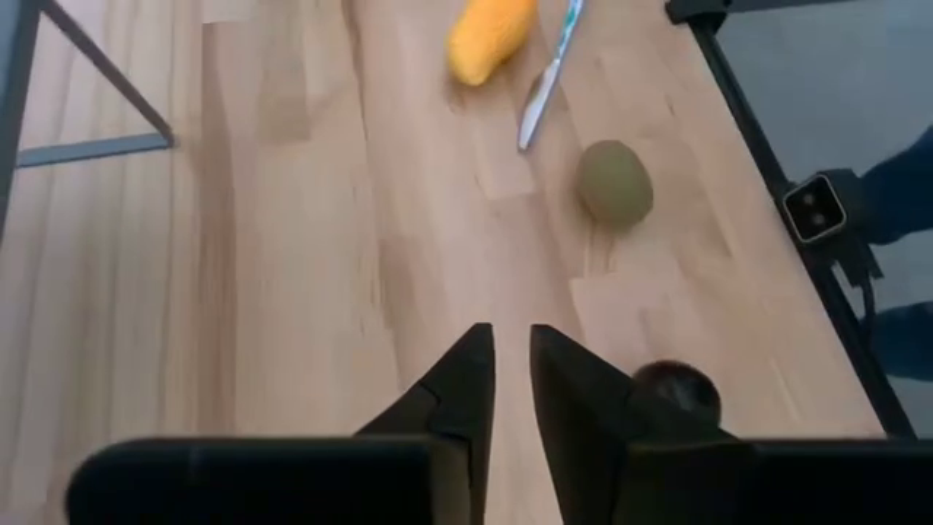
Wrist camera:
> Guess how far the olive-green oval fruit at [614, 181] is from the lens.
0.354 m
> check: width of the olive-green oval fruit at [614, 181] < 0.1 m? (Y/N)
Y
